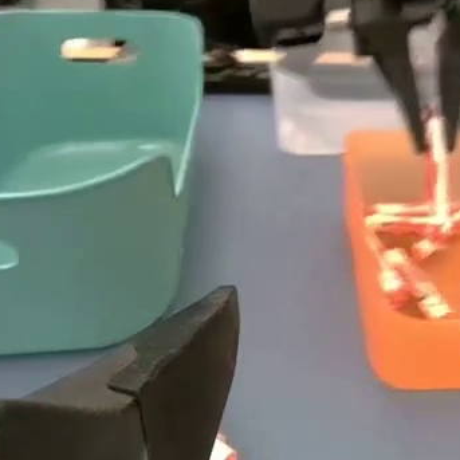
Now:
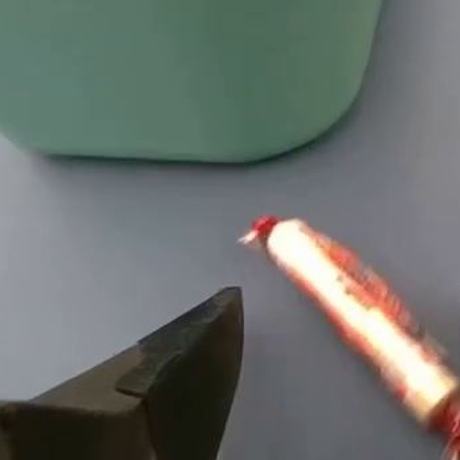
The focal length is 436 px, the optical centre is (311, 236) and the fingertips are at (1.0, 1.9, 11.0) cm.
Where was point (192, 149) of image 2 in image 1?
[55, 340]
